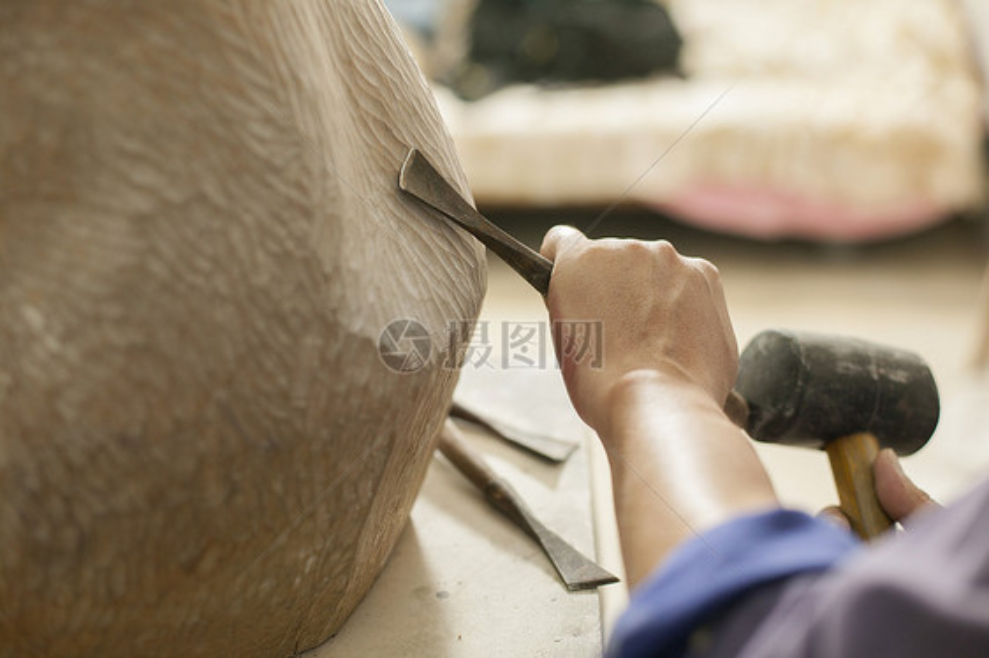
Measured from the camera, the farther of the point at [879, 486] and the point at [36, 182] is the point at [879, 486].
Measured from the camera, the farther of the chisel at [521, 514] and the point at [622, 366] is the chisel at [521, 514].
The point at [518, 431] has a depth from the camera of 827 mm.
